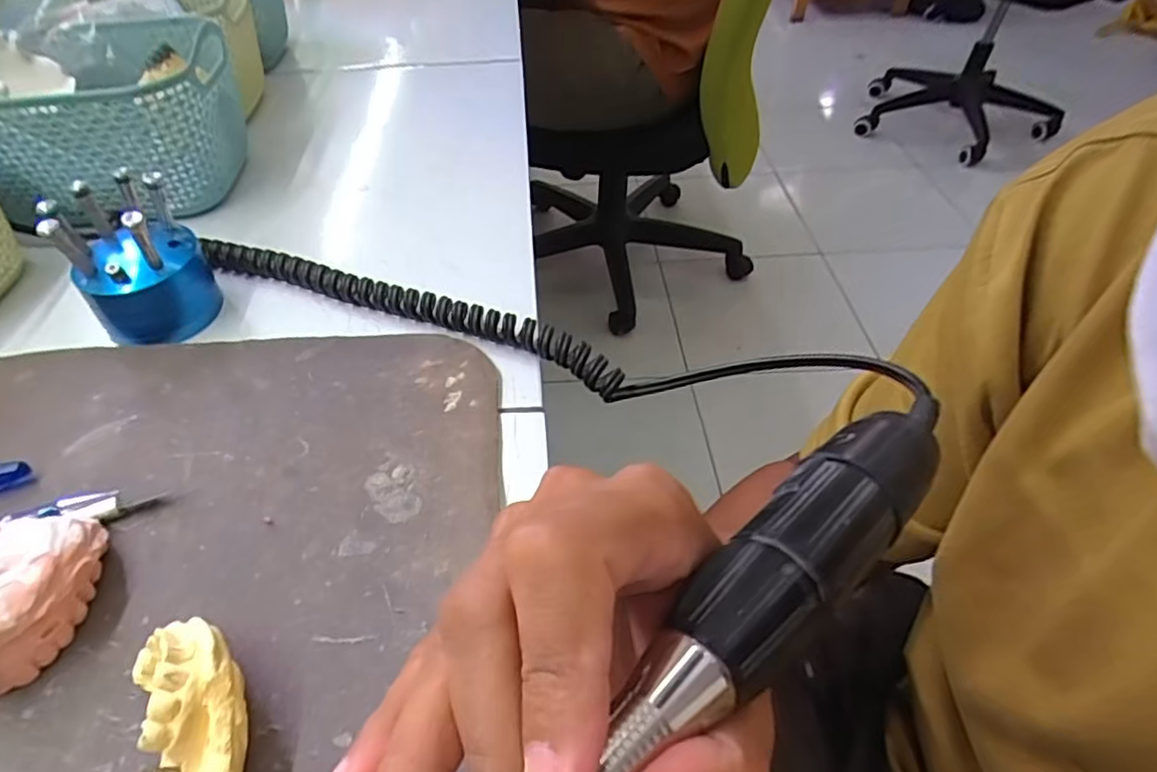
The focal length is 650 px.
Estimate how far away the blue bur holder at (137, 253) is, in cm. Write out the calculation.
Edge pixels: (81, 180), (180, 342)
True size: about 9.4 cm
Apparent size = sqrt((180 - 81)^2 + (342 - 180)^2) = 190 px
Depth = focal length * true size / apparent size = 650 * 9.4 / 190 = 32.2 cm
